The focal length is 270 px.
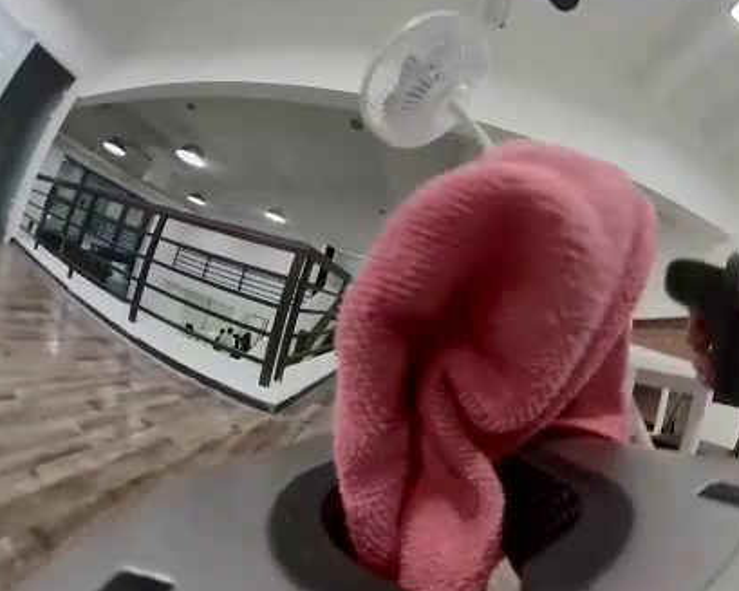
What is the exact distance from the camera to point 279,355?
1759mm

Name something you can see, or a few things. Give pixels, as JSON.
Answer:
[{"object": "pink cloth", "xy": [497, 315]}, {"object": "fan", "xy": [425, 76]}]

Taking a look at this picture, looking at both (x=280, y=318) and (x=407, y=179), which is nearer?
(x=280, y=318)

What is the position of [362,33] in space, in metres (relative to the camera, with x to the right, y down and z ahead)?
(-0.198, -2.193, 1.772)

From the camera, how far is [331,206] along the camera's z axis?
6.411 m

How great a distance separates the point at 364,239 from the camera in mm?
7433

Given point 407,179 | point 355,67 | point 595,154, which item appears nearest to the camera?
point 595,154

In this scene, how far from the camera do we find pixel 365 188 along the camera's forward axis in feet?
17.941

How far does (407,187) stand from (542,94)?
3755mm

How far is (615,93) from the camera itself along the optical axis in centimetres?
134.2

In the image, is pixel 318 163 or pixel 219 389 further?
pixel 318 163

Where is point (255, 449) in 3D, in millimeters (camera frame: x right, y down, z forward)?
(-515, 658, 1116)

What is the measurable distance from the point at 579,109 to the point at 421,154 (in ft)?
9.387

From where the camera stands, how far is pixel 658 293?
2.097 meters

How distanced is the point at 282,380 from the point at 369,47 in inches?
102.26

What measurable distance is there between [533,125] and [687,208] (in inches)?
59.10

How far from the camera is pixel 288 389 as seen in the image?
1.724 m

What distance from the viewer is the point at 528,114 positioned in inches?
58.20
